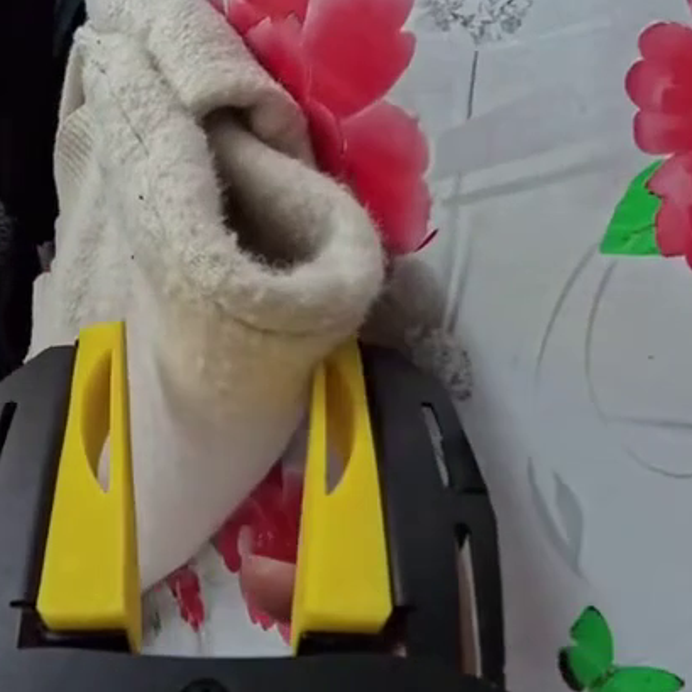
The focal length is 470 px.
The difference in camera distance, the spot at pixel [46, 4] minus the spot at pixel [193, 677], is 35.8cm.
Given the spot at pixel [325, 681] and the spot at pixel [39, 60], the farther one from the lens is the spot at pixel [39, 60].
The Euclidean distance from the spot at pixel [325, 681] to the spot at pixel [39, 60] measures 68.4cm.
The segment joining the spot at pixel [193, 677] and the spot at pixel [46, 4] has a length of 66.4cm.
